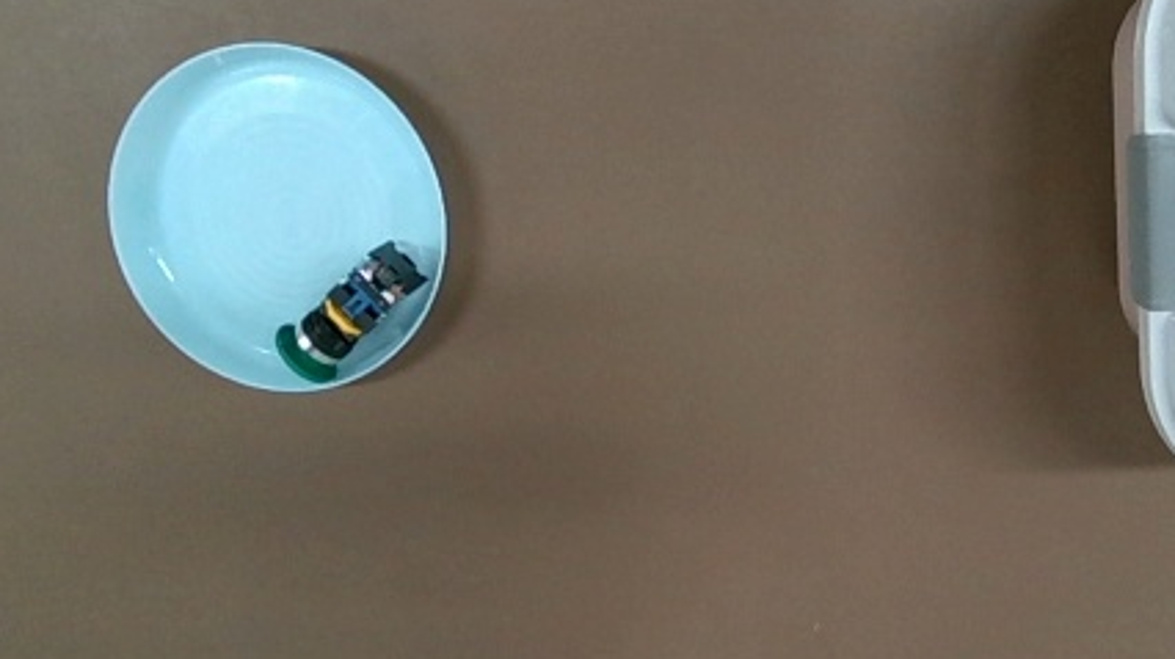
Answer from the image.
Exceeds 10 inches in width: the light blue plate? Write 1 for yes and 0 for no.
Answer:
0
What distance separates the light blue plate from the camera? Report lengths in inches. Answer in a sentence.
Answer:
In this image, the depth of the light blue plate is roughly 22.4 inches.
